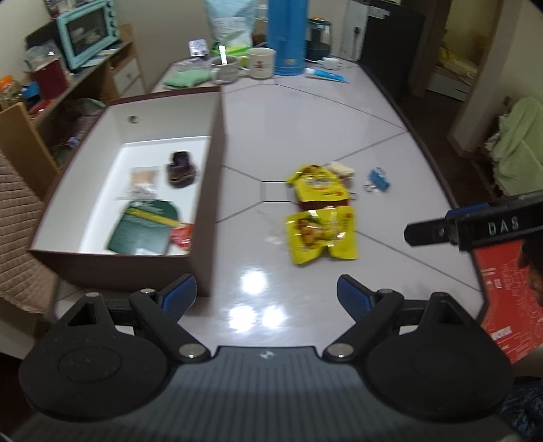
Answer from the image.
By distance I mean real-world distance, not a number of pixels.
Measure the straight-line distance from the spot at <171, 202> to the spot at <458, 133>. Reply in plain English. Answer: It's about 2420 mm.
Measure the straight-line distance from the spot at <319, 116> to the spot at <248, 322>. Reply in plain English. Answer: It's about 480 mm.
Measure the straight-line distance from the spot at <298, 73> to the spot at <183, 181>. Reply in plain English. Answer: It's about 548 mm.
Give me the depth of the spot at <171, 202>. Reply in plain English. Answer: Estimated at 378 mm.
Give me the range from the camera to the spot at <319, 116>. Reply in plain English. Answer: Approximately 565 mm.
